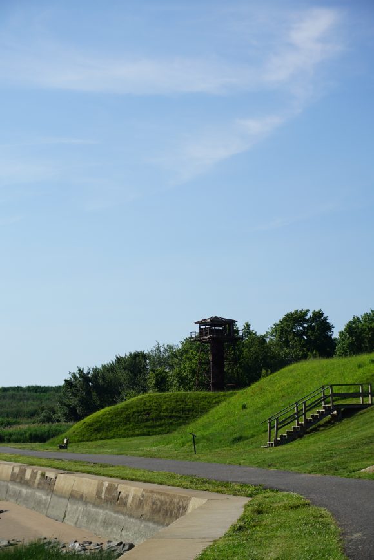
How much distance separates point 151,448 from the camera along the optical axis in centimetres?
4103

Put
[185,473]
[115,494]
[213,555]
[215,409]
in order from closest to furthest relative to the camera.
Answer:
[213,555] → [115,494] → [185,473] → [215,409]

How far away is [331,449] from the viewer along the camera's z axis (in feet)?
80.4

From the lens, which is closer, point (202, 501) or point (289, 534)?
point (289, 534)

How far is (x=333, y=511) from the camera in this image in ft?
40.3

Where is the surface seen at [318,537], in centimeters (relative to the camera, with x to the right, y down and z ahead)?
(202, 396, 995)

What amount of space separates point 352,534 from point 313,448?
56.4ft

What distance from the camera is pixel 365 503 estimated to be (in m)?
13.0

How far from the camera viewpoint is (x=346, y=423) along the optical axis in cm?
3284

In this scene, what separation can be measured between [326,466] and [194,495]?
21.8 feet

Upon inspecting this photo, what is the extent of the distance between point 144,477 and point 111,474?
1798mm

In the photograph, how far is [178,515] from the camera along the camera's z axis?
48.6 ft

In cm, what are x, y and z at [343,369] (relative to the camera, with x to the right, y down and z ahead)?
(1086, 625, 4500)

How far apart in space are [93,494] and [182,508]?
5.30 meters

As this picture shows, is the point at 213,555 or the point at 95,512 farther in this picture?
the point at 95,512

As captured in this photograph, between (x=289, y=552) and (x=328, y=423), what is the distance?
1031 inches

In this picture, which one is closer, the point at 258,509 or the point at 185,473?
the point at 258,509

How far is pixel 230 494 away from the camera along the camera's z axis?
16.3 meters

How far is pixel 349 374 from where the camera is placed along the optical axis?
43.1 metres

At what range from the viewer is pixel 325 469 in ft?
65.6

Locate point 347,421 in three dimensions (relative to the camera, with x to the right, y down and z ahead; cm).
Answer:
(828, 729, 3334)

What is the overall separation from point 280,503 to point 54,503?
11061 millimetres

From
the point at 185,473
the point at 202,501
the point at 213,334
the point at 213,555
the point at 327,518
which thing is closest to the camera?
the point at 213,555
